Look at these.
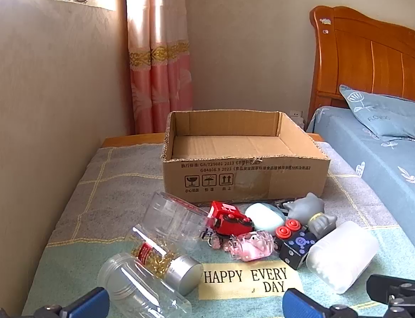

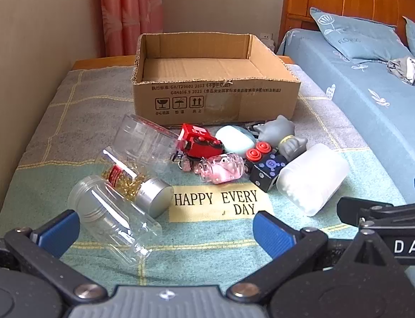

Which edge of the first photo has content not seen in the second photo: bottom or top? Top.
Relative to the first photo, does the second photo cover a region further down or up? Down.
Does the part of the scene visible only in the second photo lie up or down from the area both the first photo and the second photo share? Down.
